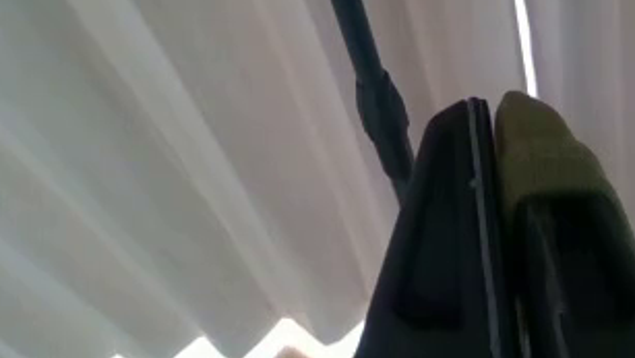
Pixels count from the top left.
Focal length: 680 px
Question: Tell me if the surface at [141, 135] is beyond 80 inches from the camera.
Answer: no

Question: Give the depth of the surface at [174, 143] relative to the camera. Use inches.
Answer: 35.7 inches

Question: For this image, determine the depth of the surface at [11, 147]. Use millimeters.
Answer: 924 millimeters

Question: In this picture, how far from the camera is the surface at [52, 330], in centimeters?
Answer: 127.5 centimeters

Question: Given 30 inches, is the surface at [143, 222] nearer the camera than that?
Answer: no

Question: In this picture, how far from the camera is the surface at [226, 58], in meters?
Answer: 0.786 meters

